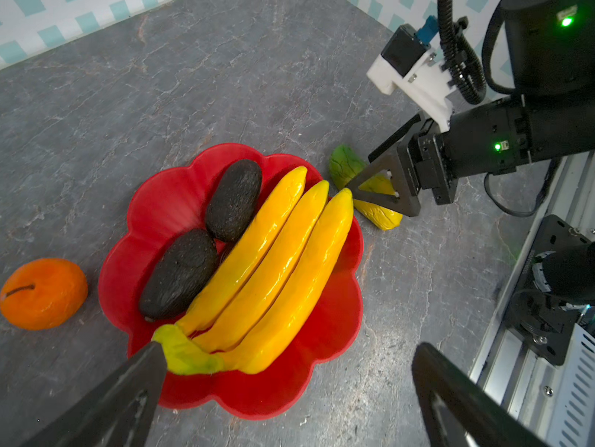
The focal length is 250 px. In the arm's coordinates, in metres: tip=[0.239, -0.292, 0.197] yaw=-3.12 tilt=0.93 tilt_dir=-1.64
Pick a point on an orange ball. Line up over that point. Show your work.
Orange ball: pixel (43, 294)
Spot straight below the gripper: (263, 355)
Gap right in the image ≈ -0.199 m
Gap up in the image ≈ 0.046 m
Image right, in the arm's axes = (cos(yaw), sin(yaw)) = (cos(-3.12), sin(-3.12)) = (-1.000, -0.022)
Image up, in the arm's axes = (-sin(yaw), cos(yaw)) = (0.022, -1.000)
Move = gap right × image right + gap up × image up = -0.199 × (-1.000, -0.022) + 0.046 × (0.022, -1.000) = (0.200, -0.042) m
New position = tip + move = (0.239, -0.292) + (0.200, -0.042) = (0.439, -0.334) m
Length of the move = √(0.200² + (-0.042)²) = 0.204 m
Lined up before moving (within 0.02 m)? 0.204 ≥ 0.02, so no
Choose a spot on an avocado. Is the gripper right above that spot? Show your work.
Avocado: pixel (184, 269)
Spot straight below the gripper: (263, 355)
Gap right in the image ≈ -0.078 m
Gap up in the image ≈ 0.069 m
Image right, in the arm's axes = (cos(yaw), sin(yaw)) = (cos(-3.12), sin(-3.12)) = (-1.000, -0.022)
Image up, in the arm's axes = (-sin(yaw), cos(yaw)) = (0.022, -1.000)
Move = gap right × image right + gap up × image up = -0.078 × (-1.000, -0.022) + 0.069 × (0.022, -1.000) = (0.080, -0.067) m
New position = tip + move = (0.239, -0.292) + (0.080, -0.067) = (0.319, -0.359) m
Length of the move = √(0.080² + (-0.067)²) = 0.104 m
Lined up (within 0.02 m)? 0.104 ≥ 0.02, so no
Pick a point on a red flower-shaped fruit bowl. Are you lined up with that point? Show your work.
Red flower-shaped fruit bowl: pixel (167, 207)
Spot straight below the gripper: (263, 355)
Gap right in the image ≈ -0.110 m
Gap up in the image ≈ 0.136 m
Image right, in the arm's axes = (cos(yaw), sin(yaw)) = (cos(-3.12), sin(-3.12)) = (-1.000, -0.022)
Image up, in the arm's axes = (-sin(yaw), cos(yaw)) = (0.022, -1.000)
Move = gap right × image right + gap up × image up = -0.110 × (-1.000, -0.022) + 0.136 × (0.022, -1.000) = (0.113, -0.134) m
New position = tip + move = (0.239, -0.292) + (0.113, -0.134) = (0.352, -0.426) m
Length of the move = √(0.113² + (-0.134)²) = 0.175 m
Lined up (within 0.02 m)? 0.175 ≥ 0.02, so no
